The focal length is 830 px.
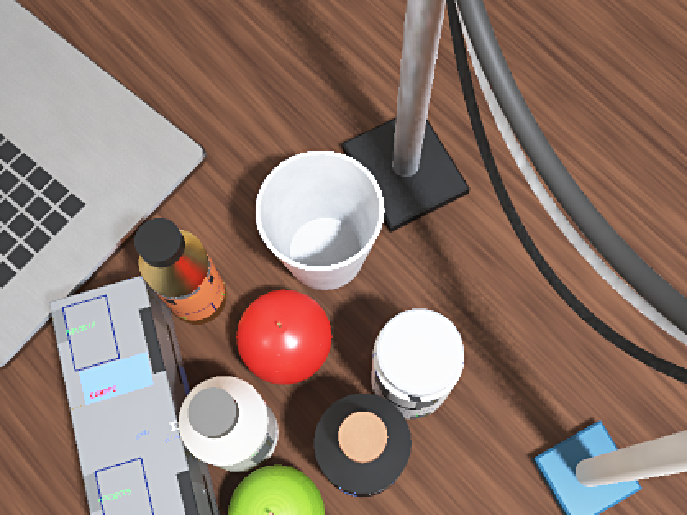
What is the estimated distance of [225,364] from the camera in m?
0.655

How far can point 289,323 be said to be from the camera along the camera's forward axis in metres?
0.597

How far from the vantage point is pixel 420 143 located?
0.632 meters

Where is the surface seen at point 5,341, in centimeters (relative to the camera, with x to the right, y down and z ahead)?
(-26.1, 6.5, 65.2)

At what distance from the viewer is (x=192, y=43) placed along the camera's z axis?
744 millimetres

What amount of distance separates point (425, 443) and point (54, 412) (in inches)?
11.24

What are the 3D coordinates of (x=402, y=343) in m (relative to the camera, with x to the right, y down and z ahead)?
(0.039, 0.056, 0.537)

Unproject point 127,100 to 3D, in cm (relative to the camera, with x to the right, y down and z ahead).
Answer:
(-18.5, -13.4, 71.4)

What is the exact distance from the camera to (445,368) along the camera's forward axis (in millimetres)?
531

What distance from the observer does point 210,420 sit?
20.21 inches

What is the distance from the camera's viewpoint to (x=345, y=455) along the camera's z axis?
52.2cm

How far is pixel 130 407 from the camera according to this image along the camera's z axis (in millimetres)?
562

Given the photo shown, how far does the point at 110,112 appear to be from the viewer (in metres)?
0.711
